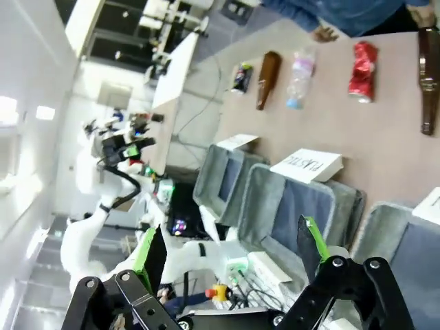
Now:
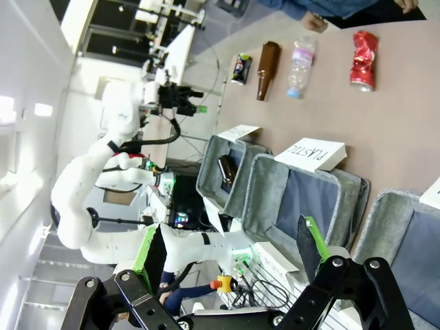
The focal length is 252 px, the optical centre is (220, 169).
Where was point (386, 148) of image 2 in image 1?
[382, 160]
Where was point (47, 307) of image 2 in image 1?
[43, 311]
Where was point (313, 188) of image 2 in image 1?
[309, 199]
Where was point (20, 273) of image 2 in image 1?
[17, 276]
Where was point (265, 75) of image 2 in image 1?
[265, 85]
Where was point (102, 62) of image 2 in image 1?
[105, 66]
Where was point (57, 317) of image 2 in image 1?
[53, 321]
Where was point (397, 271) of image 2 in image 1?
hidden
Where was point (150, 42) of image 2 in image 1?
[154, 49]
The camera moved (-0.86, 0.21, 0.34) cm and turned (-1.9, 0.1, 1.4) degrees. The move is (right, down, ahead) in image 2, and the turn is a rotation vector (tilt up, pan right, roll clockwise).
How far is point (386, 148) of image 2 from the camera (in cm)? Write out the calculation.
Match in image 1: (382, 160)
Lens distortion: too large to triangulate
Estimated depth: about 40.2 cm
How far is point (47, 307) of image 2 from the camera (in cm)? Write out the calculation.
Match in image 1: (43, 311)
Lens distortion: too large to triangulate
Estimated depth: about 251.7 cm
